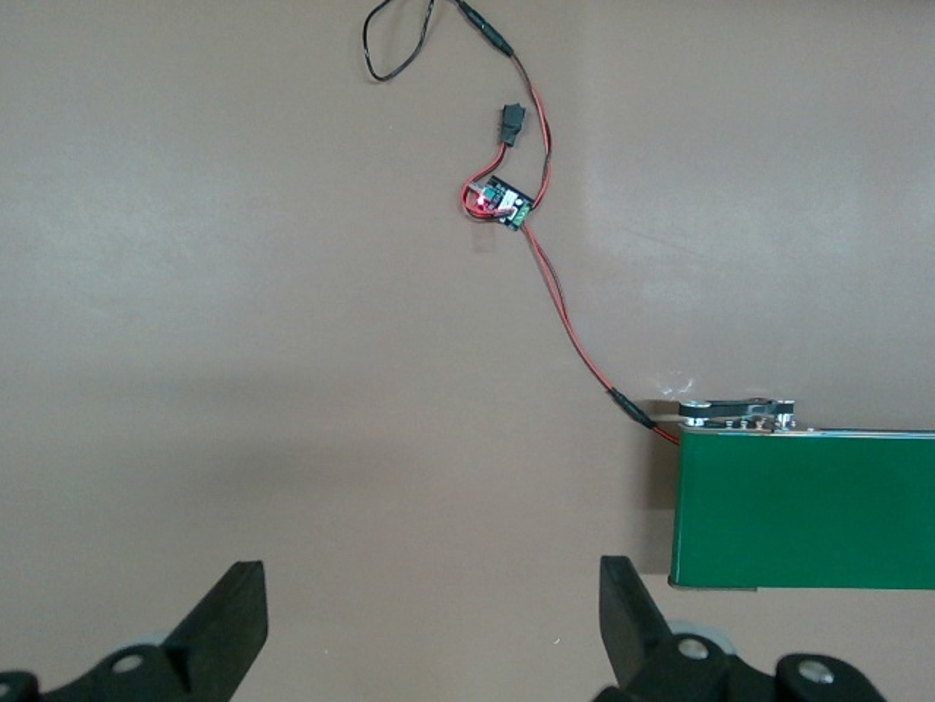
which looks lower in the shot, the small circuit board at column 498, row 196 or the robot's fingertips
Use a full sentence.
In the shot, the robot's fingertips appear lower than the small circuit board at column 498, row 196.
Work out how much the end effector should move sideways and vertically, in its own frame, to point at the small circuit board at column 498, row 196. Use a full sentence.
The alignment correction needed for the small circuit board at column 498, row 196 in the end effector's frame is 3.6 cm right and 18.4 cm up.
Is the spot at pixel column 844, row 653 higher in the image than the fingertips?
No.
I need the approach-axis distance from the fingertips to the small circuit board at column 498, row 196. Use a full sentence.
The remaining forward travel before the fingers are even with the small circuit board at column 498, row 196 is 40.6 cm.
